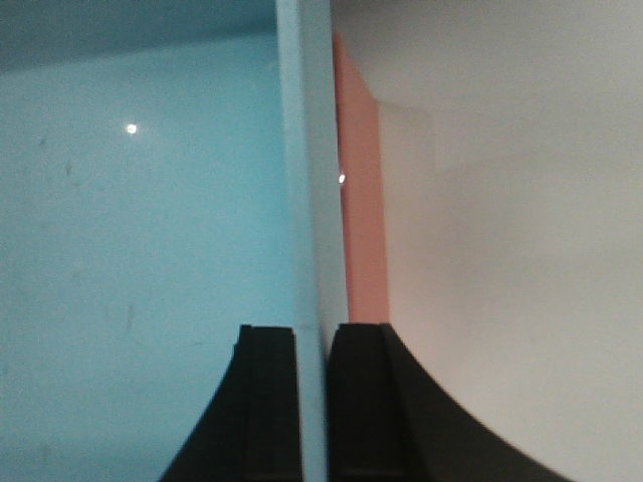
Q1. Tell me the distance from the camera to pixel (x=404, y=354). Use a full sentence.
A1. In this image, the depth of pixel (x=404, y=354) is roughly 0.100 metres.

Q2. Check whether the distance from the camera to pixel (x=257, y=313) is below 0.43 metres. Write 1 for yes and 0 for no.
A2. 1

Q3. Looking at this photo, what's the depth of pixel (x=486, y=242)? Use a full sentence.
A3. The picture puts pixel (x=486, y=242) at a depth of 0.356 metres.

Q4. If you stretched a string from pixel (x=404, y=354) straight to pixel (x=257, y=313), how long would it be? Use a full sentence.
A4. A string stretched from pixel (x=404, y=354) to pixel (x=257, y=313) would measure 0.124 metres.

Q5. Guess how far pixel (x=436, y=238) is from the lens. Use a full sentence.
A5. The range from the camera to pixel (x=436, y=238) is 0.371 metres.

